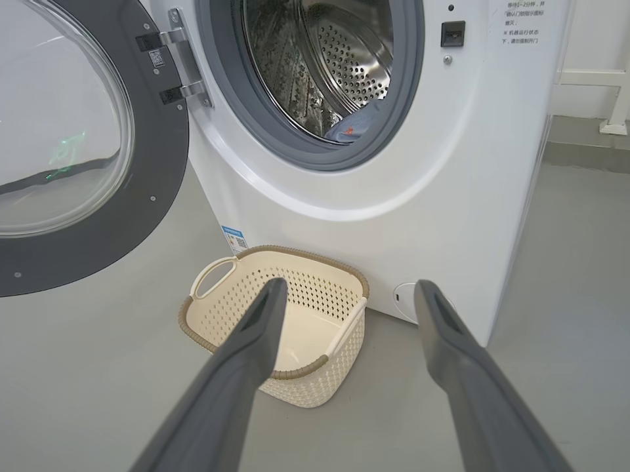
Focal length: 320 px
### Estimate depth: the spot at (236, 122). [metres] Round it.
0.52

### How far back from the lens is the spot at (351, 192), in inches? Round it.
18

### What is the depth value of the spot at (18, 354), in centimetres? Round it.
71

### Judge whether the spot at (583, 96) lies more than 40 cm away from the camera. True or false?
true

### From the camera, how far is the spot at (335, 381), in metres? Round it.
0.45

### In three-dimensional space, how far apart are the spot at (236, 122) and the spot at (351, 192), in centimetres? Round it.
22

